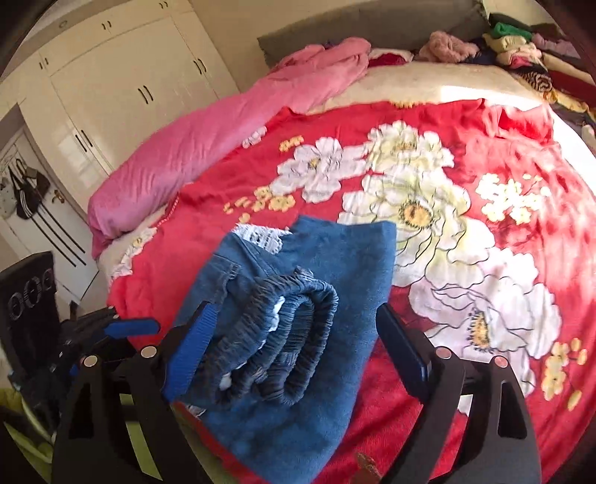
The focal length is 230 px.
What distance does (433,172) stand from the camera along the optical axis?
0.250 meters

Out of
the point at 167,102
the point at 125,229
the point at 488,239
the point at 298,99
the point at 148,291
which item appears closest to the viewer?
the point at 488,239

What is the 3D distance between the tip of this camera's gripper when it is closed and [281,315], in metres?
0.023

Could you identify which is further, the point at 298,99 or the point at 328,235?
the point at 298,99

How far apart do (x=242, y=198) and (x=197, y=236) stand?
0.103 metres

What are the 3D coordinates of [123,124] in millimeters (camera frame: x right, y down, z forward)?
(-1667, -1163, 1503)

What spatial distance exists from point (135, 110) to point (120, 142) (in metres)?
0.364

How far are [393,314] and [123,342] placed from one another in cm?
37.8

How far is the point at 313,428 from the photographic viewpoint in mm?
122

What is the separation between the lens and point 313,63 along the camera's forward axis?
98.8cm

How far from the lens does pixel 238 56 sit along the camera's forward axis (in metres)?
2.004

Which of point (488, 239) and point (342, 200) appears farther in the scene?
point (342, 200)

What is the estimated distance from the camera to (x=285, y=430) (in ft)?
0.419

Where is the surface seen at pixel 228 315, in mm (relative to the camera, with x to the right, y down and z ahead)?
(-55, 57, 174)

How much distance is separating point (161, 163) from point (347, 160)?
0.513 metres

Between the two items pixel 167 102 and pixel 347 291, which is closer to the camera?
pixel 347 291

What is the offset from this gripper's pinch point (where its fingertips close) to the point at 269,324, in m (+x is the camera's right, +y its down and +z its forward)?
(-0.018, 0.013, 0.008)

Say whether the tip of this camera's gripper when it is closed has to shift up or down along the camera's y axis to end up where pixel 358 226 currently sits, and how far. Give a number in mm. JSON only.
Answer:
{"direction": "up", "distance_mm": 53}

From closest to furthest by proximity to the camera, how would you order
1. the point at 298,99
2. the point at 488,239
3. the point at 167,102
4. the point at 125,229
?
1. the point at 488,239
2. the point at 125,229
3. the point at 298,99
4. the point at 167,102

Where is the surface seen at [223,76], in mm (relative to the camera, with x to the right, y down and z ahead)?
(-922, -2156, 2220)

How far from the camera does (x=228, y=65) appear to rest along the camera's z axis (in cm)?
217.5

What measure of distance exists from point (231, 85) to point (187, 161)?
8.689 ft

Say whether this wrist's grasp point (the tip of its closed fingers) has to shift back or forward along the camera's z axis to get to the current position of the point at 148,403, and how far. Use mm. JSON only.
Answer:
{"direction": "back", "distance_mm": 85}

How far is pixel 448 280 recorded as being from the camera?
156 mm

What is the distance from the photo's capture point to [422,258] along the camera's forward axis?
182 millimetres

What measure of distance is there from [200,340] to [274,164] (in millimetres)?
368

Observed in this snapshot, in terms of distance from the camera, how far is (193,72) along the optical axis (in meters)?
1.876
